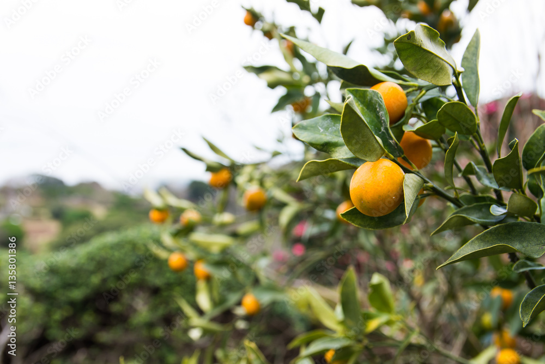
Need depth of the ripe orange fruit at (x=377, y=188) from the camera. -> 0.189 meters
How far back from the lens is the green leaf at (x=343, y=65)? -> 0.211 meters
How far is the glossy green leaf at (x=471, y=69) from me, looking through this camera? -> 0.233 meters
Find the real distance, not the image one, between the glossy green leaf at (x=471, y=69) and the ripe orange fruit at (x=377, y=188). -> 0.107 meters
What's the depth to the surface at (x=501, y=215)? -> 0.221 meters
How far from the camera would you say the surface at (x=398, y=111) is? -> 0.213 meters
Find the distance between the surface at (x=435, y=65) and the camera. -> 0.197 meters
